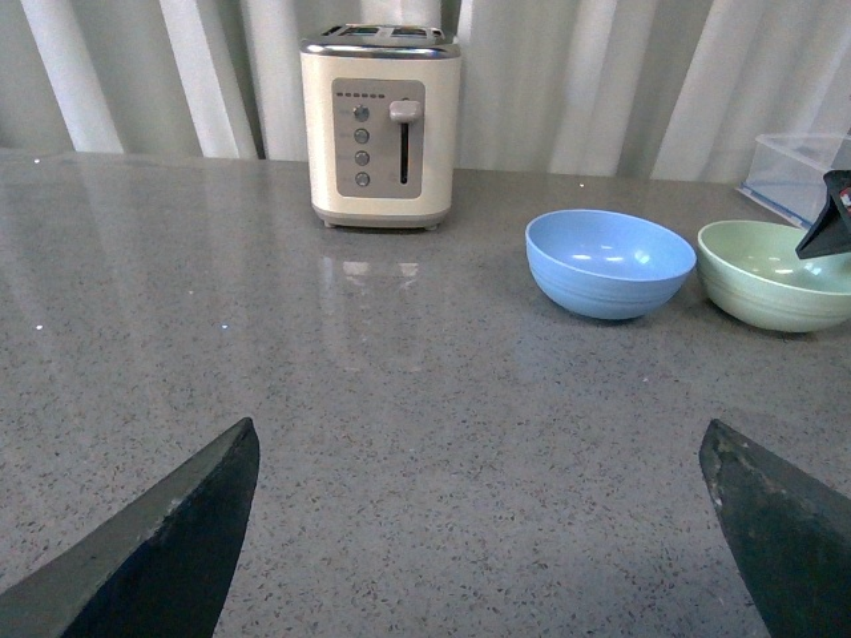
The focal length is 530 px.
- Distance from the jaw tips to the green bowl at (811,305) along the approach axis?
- Approx. 26.0 cm.
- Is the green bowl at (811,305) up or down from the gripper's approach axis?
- Down.
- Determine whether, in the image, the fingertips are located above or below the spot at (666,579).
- Above.
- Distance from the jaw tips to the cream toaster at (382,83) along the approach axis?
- Approx. 44.1 cm.
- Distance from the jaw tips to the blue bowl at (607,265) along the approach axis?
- Approx. 36.6 cm.
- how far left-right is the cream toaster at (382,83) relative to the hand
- Left by 4.6 cm.
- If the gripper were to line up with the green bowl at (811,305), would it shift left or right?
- Right.
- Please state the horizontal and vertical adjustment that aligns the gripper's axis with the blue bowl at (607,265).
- Right by 15.6 cm; down by 12.2 cm.
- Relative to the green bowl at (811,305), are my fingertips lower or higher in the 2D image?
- Lower.
